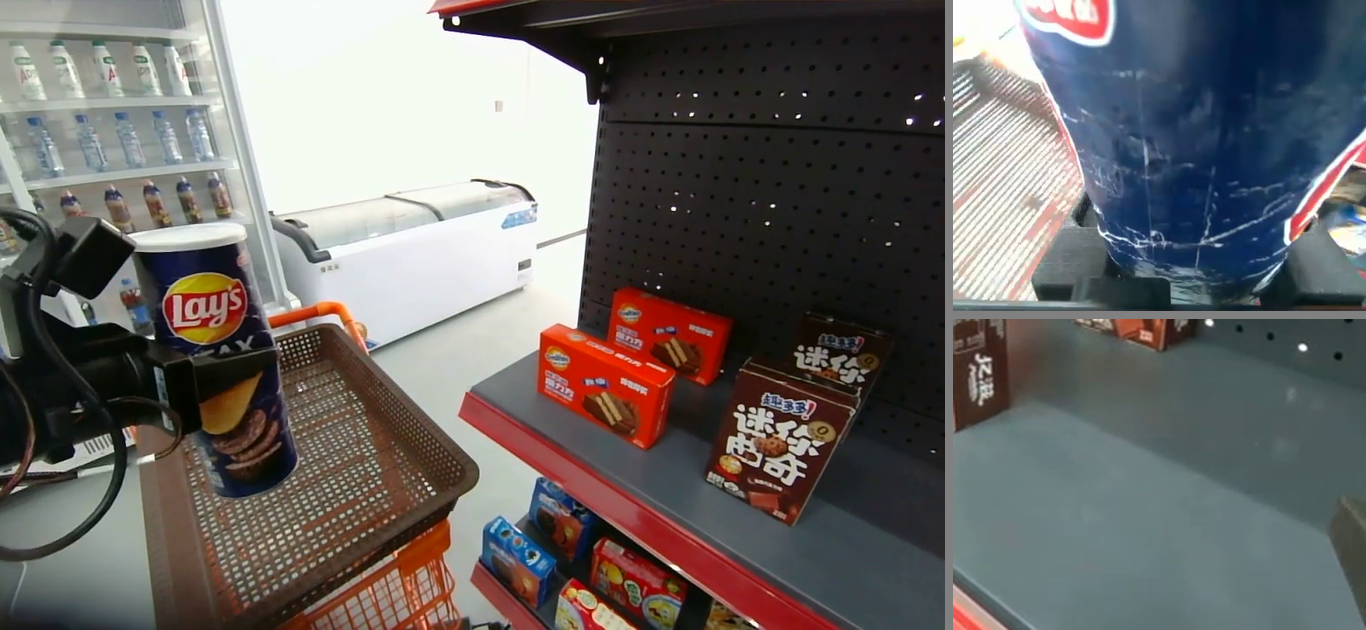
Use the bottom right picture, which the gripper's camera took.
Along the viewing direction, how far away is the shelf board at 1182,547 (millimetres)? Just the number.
266

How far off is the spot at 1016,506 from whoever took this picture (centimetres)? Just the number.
27.8

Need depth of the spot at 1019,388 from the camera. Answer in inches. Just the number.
15.0

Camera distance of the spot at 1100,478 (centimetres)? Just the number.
30.3

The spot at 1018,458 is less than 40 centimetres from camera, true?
yes

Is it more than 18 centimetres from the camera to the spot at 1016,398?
yes

